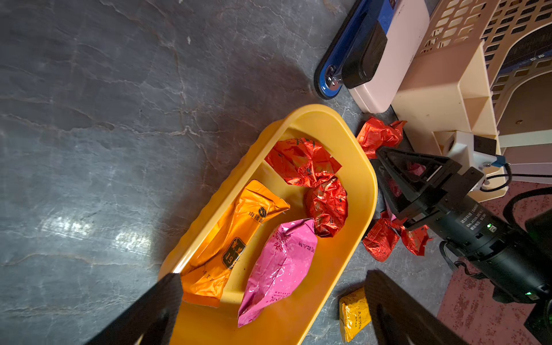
At what distance from the camera does the orange tea bag at (x=235, y=236) appear (m)?
0.190

Checking: how far is the point at (x=479, y=333) from my camera right now (m)?
0.546

Can you tell how far the point at (x=500, y=188) is from the camera (m)?
0.376

Depth difference? the point at (x=387, y=165) vs. the point at (x=84, y=269). [m]
0.108

